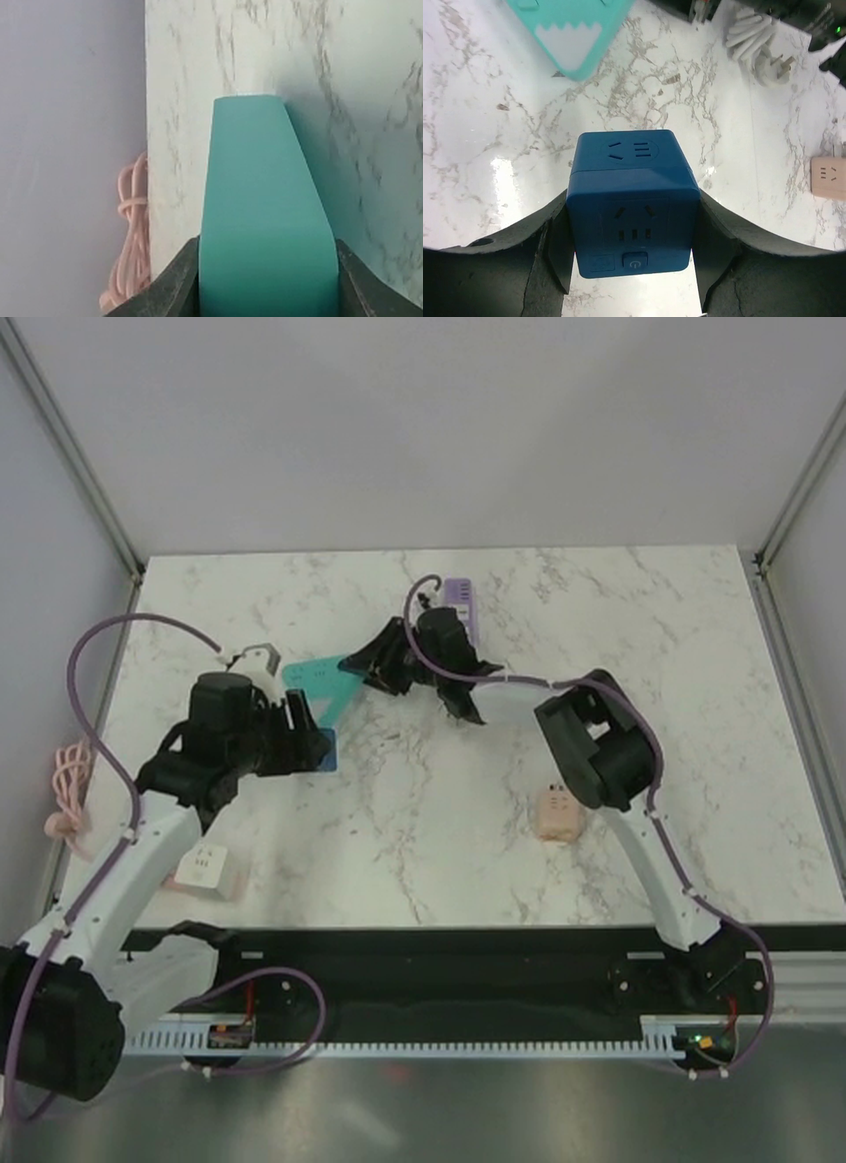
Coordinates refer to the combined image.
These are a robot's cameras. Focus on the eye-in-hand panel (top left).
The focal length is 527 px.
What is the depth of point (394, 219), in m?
0.18
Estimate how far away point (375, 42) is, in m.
0.18
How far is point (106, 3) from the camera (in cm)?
52.6
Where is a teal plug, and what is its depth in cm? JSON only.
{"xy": [259, 215], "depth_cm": 12.7}
